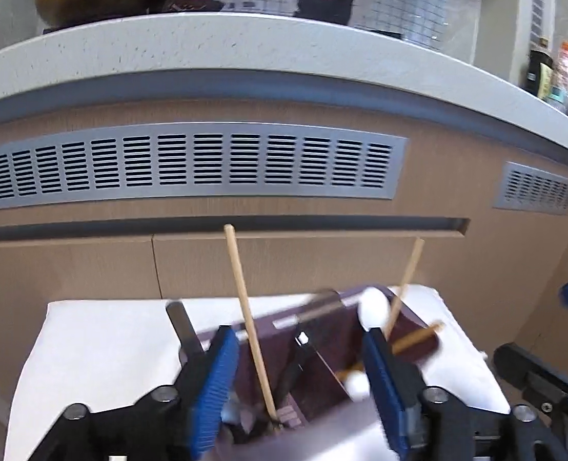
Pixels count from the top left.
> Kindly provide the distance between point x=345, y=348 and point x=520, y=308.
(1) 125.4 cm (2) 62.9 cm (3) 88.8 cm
2
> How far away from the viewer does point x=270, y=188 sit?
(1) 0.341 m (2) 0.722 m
1
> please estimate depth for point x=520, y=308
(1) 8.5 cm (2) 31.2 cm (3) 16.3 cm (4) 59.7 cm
4
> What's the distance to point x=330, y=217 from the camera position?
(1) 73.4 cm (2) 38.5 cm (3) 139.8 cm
2
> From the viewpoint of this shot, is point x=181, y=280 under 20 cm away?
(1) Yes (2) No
2
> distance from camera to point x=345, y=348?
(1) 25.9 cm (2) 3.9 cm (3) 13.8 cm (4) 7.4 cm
1
